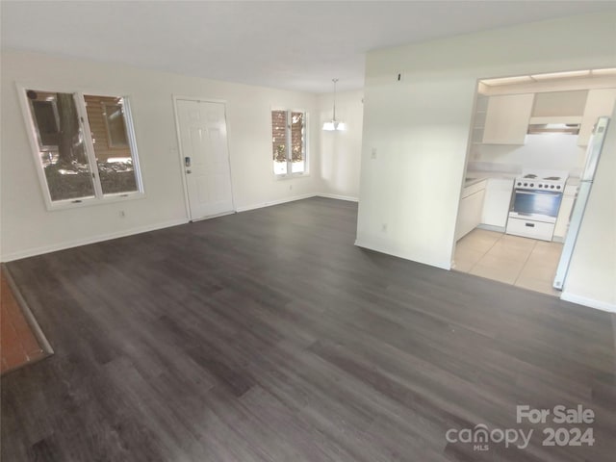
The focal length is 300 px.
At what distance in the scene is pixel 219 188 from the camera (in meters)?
6.32

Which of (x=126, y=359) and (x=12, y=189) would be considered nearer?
(x=126, y=359)

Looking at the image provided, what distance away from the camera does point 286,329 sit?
2645mm

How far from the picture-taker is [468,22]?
281cm

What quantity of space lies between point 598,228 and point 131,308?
4615mm

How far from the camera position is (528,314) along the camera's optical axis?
288 cm

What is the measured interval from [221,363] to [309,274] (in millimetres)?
1642

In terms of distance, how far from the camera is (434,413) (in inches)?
72.6

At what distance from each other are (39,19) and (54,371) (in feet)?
10.0

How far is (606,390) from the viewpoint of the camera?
2.03 metres

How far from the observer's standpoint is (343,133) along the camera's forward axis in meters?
7.69

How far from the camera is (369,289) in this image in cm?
334

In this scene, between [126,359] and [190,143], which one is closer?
[126,359]

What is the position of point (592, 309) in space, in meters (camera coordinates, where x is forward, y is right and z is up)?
(2.97, 2.82, -0.78)

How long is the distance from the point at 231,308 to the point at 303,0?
274cm

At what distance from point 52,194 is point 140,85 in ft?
6.98

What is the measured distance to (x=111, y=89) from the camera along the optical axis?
453 centimetres

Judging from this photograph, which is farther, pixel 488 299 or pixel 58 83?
pixel 58 83

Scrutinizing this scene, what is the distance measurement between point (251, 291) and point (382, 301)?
55.3 inches

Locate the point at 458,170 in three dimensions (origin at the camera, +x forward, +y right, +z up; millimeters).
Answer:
(3520, 1768, 706)

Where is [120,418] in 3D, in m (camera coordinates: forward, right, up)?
(1.81, -1.13, -1.13)

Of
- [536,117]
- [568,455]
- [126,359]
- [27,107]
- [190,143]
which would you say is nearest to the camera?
[568,455]

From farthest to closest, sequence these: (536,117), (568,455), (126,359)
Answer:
(536,117) > (126,359) > (568,455)
